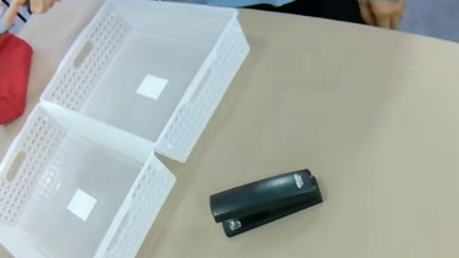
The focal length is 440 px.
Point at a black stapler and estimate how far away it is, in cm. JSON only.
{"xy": [264, 202], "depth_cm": 46.4}
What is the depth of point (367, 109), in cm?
51.1
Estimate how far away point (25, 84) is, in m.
0.81
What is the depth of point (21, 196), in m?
0.66
